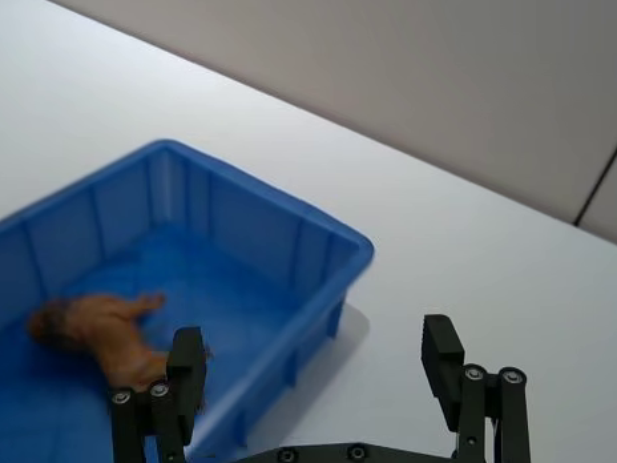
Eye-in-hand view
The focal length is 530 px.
Depth check: which is nearer the camera, the spot at pixel x=267, y=462 or the spot at pixel x=251, y=184? Tell me briefly. Looks like the spot at pixel x=267, y=462.
Judging from the image, how far is the spot at pixel x=615, y=378 from the doll at x=104, y=329? Tell me briefly. Around 0.322 metres, point to point.
Work out whether the spot at pixel x=327, y=33 or the doll at x=104, y=329 is the more distant one. Answer in a sentence. It would be the spot at pixel x=327, y=33.
Give the 3D distance separating the box at x=335, y=244 and the spot at pixel x=251, y=184. Answer in a sentence. I get 0.070 metres.
Distance of the box at x=335, y=244 from the lens? Tell me briefly. 0.323 metres from the camera.
